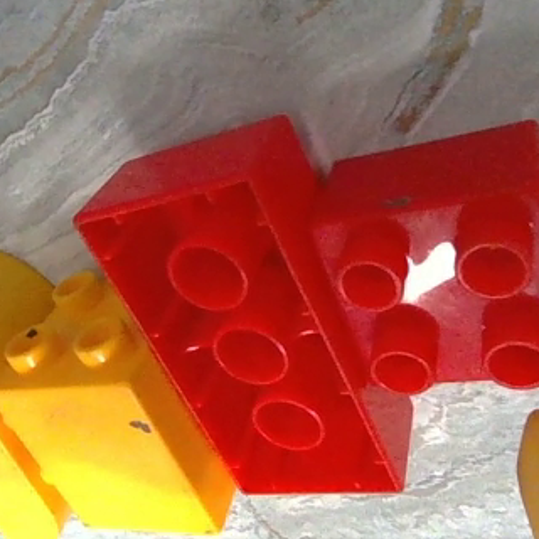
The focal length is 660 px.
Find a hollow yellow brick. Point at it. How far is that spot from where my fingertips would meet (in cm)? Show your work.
Where the fingertips would meet: pixel (255, 448), depth ~ 9.3 cm
Hollow yellow brick: pixel (83, 391), depth ~ 10.7 cm
Forward = object depth - fingertip depth = 10.7 - 9.3 = 1.4 cm
Right of the fingertips ~ -2.8 cm
Down from the fingertips ~ -0.4 cm
Distance = sqrt(forward**2 + right**2 + down**2) = sqrt(1.4**2 + (-2.8)**2 + (-0.4)**2) = 3.2 cm
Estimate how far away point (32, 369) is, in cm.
11.4
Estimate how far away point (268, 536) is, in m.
0.170
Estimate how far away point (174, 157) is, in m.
0.106
